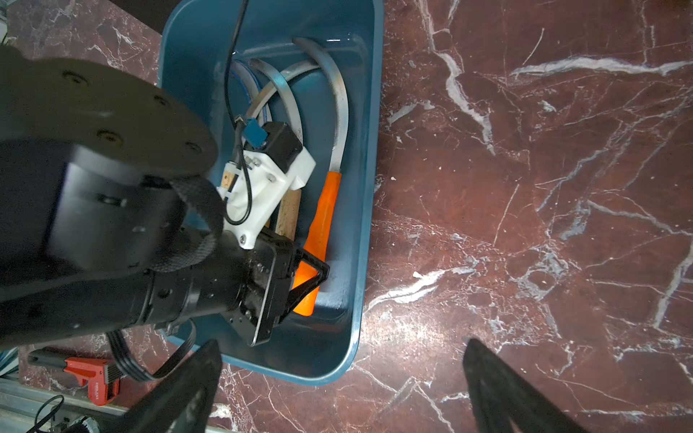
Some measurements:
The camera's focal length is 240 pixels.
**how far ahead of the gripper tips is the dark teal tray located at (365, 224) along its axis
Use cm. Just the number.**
12

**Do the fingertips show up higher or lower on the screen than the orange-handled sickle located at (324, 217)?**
lower

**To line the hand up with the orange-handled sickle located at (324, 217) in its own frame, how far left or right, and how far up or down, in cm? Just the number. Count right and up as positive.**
-2, -3

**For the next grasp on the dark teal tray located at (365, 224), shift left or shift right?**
right

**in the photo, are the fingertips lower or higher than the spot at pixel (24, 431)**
higher

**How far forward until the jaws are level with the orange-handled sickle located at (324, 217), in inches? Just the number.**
7

